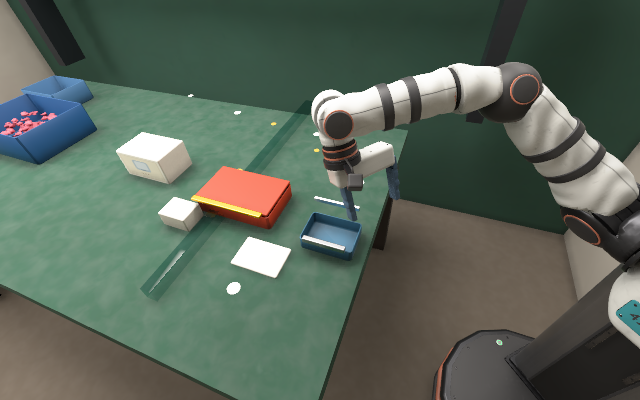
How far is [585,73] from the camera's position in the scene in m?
1.17

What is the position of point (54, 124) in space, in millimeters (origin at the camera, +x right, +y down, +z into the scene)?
(-990, -282, 1125)

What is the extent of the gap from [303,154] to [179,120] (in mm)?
618

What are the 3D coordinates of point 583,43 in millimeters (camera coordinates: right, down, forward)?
(972, -577, 1113)

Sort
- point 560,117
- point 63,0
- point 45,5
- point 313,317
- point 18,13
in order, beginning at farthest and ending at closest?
point 18,13, point 63,0, point 45,5, point 313,317, point 560,117

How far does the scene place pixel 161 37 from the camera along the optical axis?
178.5 centimetres

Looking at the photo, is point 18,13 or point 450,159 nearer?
point 450,159

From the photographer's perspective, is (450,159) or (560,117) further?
(450,159)

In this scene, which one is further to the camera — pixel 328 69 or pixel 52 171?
pixel 328 69

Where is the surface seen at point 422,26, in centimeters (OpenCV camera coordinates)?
(42.9, -72.6, 126.3)

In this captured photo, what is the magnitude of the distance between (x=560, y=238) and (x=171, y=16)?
2475 millimetres

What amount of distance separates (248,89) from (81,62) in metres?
1.40

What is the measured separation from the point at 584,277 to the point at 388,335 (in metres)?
0.96

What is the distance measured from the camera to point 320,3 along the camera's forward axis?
1.35 meters

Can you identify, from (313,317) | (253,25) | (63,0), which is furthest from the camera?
(63,0)

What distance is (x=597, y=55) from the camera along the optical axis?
112.1cm

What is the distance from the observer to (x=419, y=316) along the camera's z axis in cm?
139.3

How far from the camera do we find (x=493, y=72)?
42.6 cm

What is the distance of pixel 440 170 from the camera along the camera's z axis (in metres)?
1.70

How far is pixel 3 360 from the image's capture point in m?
1.34

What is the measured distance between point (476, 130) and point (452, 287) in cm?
77.9

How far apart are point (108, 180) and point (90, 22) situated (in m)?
1.55

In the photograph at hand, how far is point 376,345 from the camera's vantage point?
131.1cm
